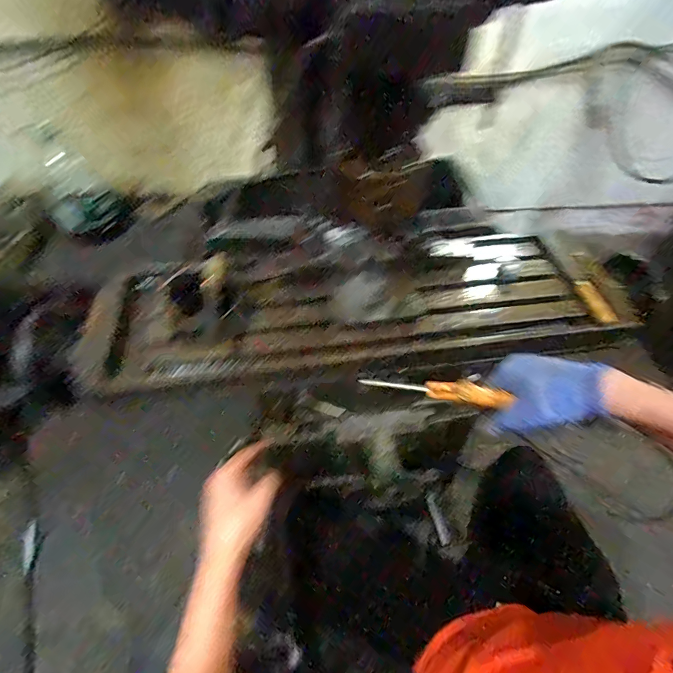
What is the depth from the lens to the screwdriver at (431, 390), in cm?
42.6
